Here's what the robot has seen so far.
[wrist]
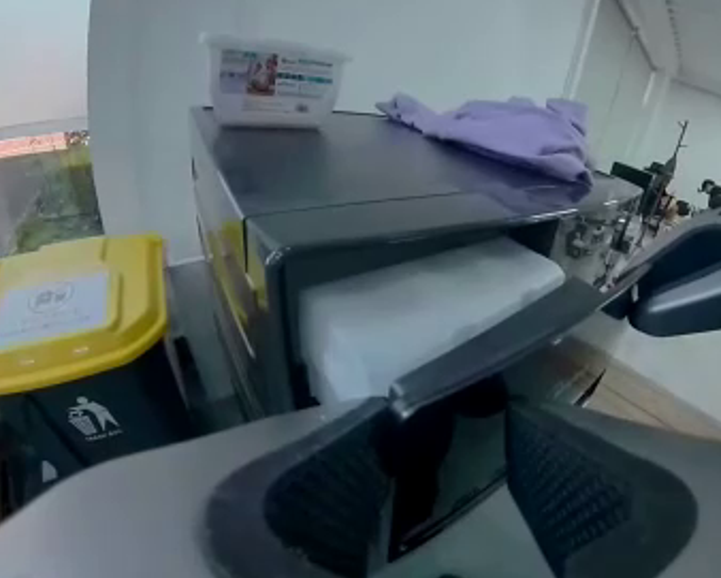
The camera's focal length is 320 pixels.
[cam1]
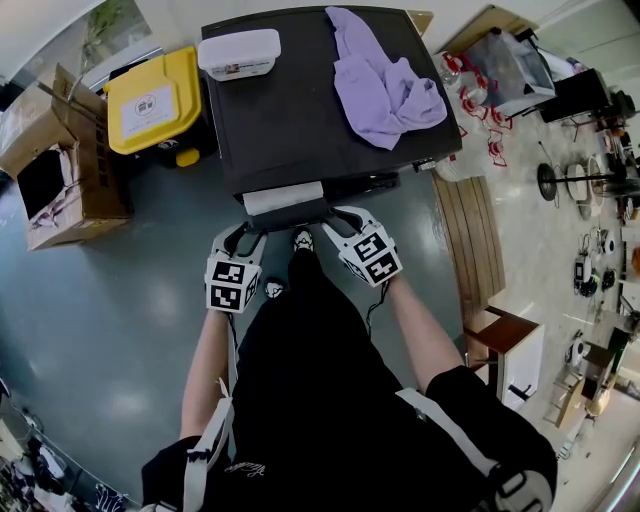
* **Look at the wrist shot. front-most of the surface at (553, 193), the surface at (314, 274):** the surface at (314, 274)
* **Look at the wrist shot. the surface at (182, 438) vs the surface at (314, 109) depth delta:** 35 cm
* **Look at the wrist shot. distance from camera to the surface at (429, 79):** 101 cm
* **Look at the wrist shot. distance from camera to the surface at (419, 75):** 97 cm
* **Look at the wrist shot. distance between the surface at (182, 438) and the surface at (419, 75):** 127 cm
